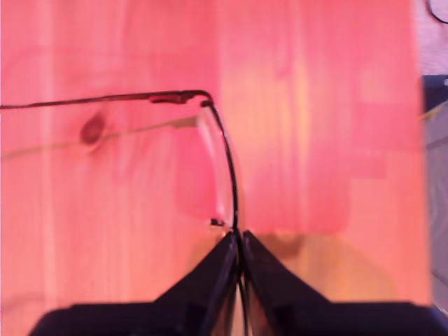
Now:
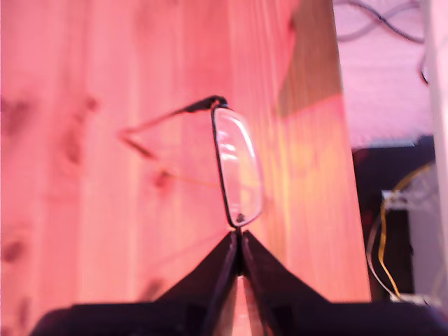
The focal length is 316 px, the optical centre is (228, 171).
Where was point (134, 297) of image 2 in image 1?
hidden
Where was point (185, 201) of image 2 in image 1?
[135, 170]
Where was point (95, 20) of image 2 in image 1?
out of view
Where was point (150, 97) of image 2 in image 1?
out of view
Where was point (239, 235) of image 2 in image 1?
on the gripper
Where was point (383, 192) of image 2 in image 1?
hidden
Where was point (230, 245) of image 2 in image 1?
on the gripper
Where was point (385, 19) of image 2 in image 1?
out of view
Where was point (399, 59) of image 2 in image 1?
out of view
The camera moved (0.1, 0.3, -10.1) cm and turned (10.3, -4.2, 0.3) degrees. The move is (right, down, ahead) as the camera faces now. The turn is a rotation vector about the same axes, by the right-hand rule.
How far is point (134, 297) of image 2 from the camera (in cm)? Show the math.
Same point in image 1: hidden, so can't triangulate
Depth ≈ 25.1 cm
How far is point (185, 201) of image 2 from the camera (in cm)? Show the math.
Same point in image 1: (135, 170)
Lens distortion: small
Corrected for the turn = (135, 170) rotated by (-10.3, 4.2, -0.3) degrees = (159, 227)
Disparity in x = 159 - 185 = -26 px
Pixels from centre = 159 - 228 = -69 px
Depth = (focal length * move right - pixels from centre * move ahead) / disparity = (316 * 0.1 - (-69) * (-10.1)) / (-26) = (31.6 - 696.9) / (-26) = -665.3 / (-26) = 25.6 cm
